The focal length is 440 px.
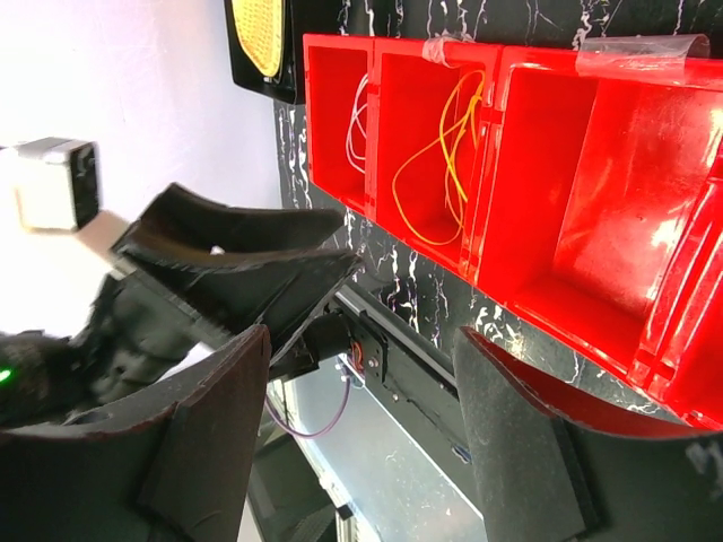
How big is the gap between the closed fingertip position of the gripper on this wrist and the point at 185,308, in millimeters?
117

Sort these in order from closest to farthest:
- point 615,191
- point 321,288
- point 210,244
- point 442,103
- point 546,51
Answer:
point 546,51 → point 321,288 → point 615,191 → point 210,244 → point 442,103

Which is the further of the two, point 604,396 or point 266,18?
point 266,18

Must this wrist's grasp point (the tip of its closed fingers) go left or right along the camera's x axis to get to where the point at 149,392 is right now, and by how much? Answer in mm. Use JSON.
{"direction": "left", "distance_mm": 42}

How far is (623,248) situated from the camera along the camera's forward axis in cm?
27.8

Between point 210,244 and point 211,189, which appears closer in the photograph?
point 210,244

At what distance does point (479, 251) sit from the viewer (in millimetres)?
282

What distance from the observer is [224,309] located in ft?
0.786

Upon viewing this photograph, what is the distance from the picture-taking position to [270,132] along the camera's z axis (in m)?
0.751

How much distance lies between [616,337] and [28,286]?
0.814m

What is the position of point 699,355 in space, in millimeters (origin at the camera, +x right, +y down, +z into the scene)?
(168, 40, 220)

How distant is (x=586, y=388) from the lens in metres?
0.331

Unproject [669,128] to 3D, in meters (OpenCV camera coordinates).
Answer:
(0.166, -0.081, 0.239)

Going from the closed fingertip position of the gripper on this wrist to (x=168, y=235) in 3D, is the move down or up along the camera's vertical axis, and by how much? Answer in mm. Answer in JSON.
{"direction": "up", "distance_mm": 44}

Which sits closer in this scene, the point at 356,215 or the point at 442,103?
the point at 442,103

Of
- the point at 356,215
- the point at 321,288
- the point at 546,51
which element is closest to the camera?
the point at 546,51

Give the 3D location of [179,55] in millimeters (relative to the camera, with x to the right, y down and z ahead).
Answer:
(-282, -332, 661)

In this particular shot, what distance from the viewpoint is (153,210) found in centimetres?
27.4

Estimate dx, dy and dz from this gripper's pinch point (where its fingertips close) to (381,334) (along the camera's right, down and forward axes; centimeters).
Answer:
(2.2, 5.8, 43.5)

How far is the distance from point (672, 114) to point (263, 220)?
0.825ft

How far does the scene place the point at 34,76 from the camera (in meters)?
0.591

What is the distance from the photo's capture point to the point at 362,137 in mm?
469

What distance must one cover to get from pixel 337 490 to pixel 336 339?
481 mm

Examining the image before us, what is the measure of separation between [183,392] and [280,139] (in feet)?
2.243

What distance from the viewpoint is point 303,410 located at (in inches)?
39.53

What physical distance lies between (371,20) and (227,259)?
0.333 metres

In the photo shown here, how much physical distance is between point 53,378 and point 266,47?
0.495 metres
